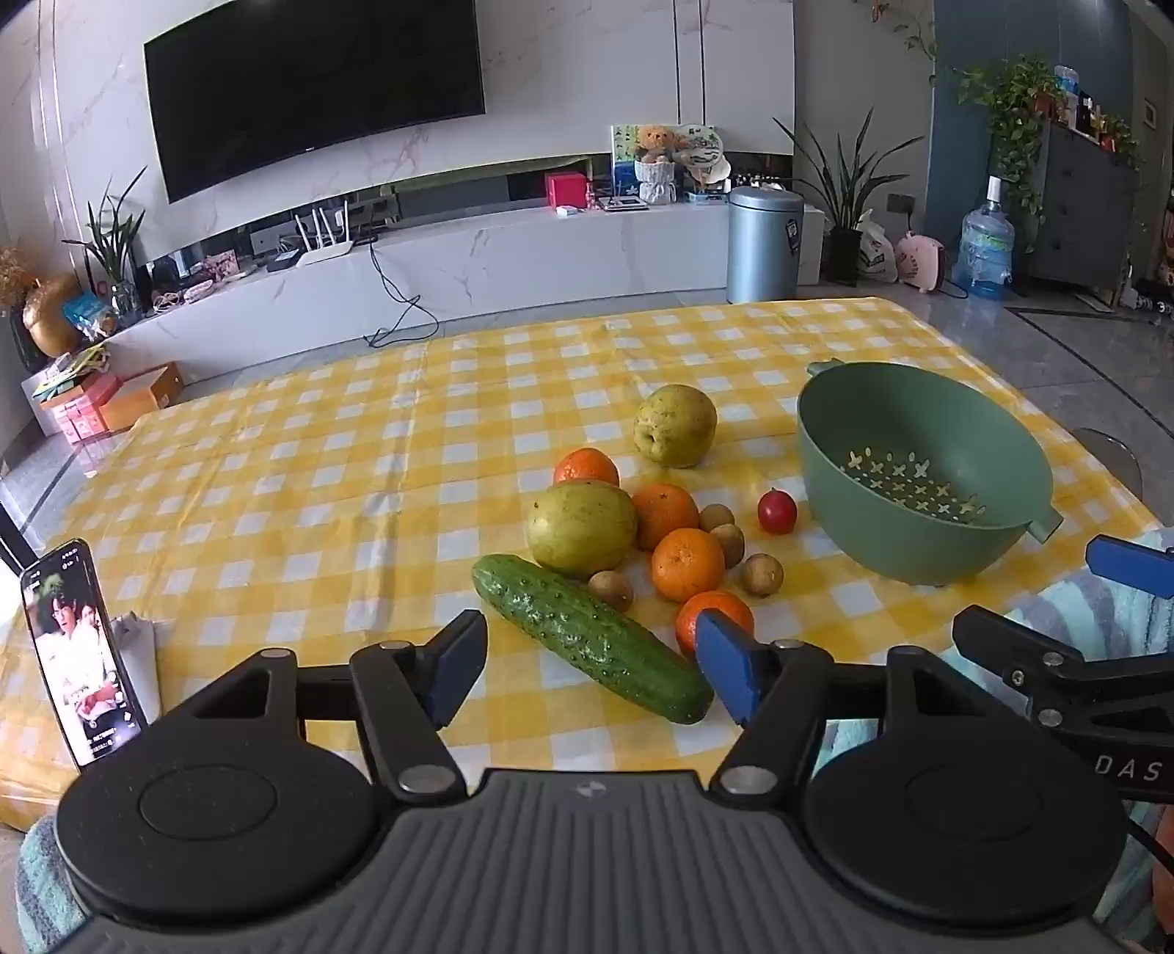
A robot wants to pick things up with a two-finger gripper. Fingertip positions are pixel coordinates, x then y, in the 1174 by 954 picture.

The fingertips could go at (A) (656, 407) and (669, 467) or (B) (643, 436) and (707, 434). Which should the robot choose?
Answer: A

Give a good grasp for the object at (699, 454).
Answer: [[621, 436], [729, 433]]

